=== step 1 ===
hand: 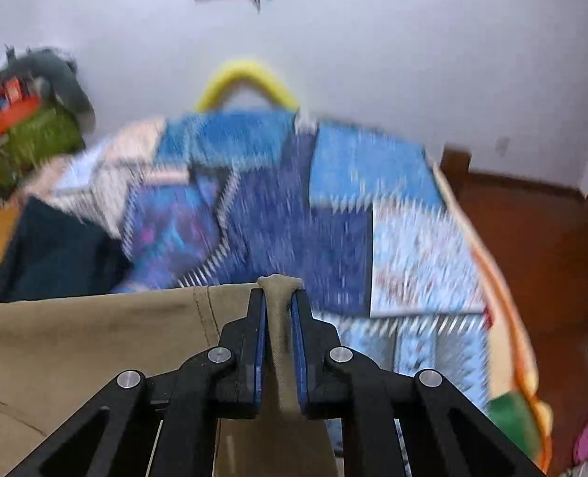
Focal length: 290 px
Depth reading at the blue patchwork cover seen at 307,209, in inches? About 15.3 inches.
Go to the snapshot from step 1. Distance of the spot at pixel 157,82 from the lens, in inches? About 43.6 inches.
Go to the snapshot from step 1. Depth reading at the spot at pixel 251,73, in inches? About 42.1 inches.
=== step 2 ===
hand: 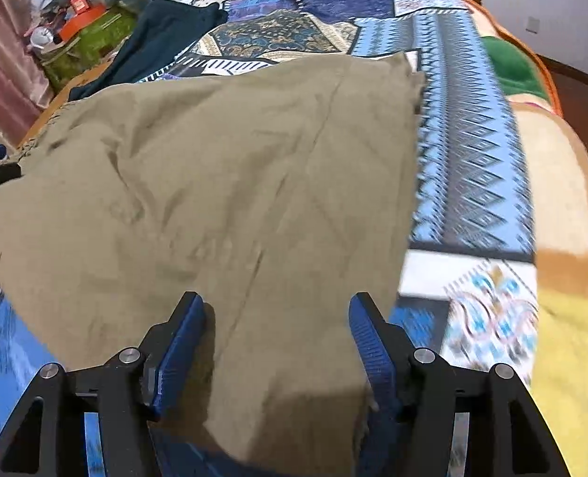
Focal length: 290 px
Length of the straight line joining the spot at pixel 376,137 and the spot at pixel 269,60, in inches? About 7.6 inches.
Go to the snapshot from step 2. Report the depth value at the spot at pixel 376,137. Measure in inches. About 7.1 inches.
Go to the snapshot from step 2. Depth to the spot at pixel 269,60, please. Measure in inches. About 11.3 inches.
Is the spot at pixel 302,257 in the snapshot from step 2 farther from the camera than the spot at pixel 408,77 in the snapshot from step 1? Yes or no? No.
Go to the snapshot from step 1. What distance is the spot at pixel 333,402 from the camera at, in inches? About 2.5 inches.
